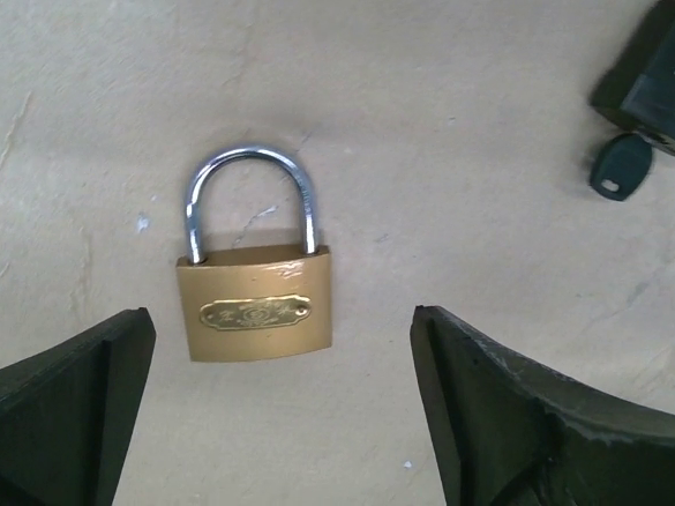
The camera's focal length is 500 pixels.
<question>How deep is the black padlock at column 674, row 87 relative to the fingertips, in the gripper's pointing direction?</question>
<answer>The black padlock at column 674, row 87 is 3.6 inches ahead.</answer>
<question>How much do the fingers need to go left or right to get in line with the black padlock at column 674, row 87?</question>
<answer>6.0 inches right, roughly.</answer>
